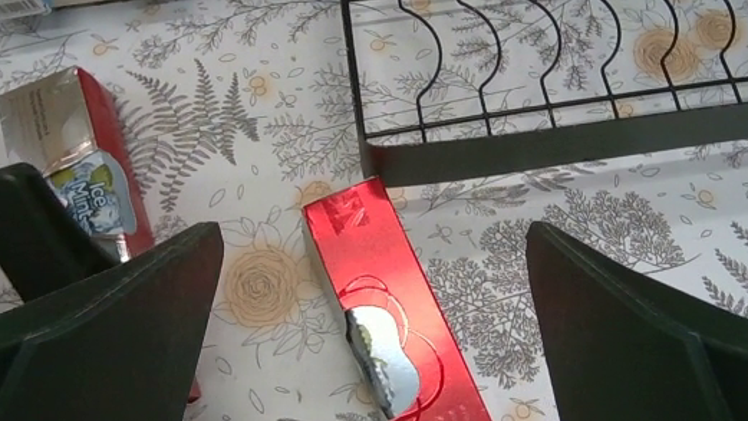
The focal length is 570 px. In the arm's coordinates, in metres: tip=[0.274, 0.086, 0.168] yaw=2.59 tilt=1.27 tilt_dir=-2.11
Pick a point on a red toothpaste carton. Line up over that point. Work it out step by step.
Red toothpaste carton: pixel (398, 301)
Going straight down, the gripper lands at: (382, 303)
Error right in the picture ~ 0.007 m
Error up in the picture ~ 0.002 m
Picture right, in the arm's axes = (cos(yaw), sin(yaw)) = (cos(2.59), sin(2.59)) = (-0.852, 0.524)
Picture up, in the arm's axes = (-sin(yaw), cos(yaw)) = (-0.524, -0.852)
Move = error right * picture right + error up * picture up = 0.007 * (-0.852, 0.524) + 0.002 * (-0.524, -0.852) = (-0.007, 0.002) m
Goal = tip + move = (0.274, 0.086) + (-0.007, 0.002) = (0.267, 0.088) m
Distance to move = sqrt((-0.007)**2 + 0.002**2) = 0.007 m
Lined up to begin with (within 0.02 m)? 0.007 < 0.02, so yes
